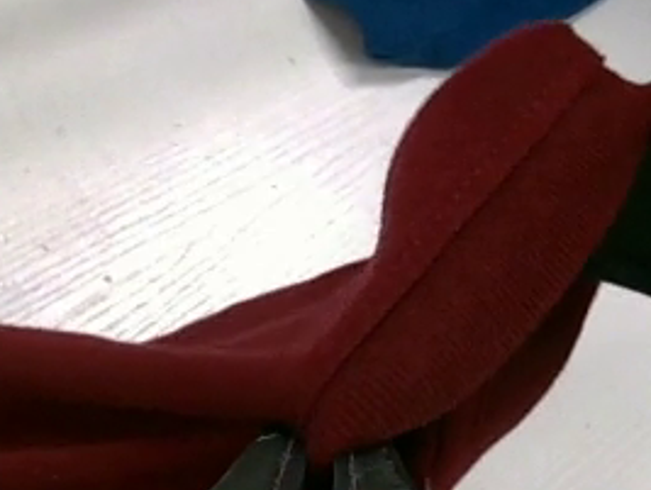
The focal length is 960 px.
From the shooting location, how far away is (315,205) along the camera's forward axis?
0.38m

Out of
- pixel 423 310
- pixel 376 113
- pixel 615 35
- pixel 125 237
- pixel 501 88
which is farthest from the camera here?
pixel 615 35

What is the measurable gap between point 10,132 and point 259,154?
0.309 ft

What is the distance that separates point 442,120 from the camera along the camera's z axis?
160 mm

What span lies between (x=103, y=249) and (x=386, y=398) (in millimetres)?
242

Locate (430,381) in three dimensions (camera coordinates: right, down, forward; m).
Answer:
(0.015, 0.019, 0.133)

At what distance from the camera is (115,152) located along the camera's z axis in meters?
0.37

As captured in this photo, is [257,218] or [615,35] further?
[615,35]

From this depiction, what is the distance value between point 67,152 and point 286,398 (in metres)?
0.26

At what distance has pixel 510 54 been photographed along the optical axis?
16.2 centimetres

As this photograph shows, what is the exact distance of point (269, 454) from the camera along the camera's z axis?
119mm

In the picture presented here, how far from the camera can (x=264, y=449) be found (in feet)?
0.40

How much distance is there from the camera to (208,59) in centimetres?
40.0

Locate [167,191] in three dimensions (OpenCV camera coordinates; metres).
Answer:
(-0.060, -0.020, 0.371)

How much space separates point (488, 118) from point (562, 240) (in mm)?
24

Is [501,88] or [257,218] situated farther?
[257,218]

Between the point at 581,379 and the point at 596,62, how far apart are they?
24.1 cm

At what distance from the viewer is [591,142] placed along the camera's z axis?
153 millimetres

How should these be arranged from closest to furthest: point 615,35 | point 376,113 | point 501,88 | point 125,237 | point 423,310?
point 423,310
point 501,88
point 125,237
point 376,113
point 615,35

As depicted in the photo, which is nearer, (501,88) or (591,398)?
(501,88)

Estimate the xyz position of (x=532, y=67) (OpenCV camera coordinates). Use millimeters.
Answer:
(34, -29, 159)

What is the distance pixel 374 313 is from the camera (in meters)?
0.14

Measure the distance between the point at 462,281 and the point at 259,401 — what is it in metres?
0.04
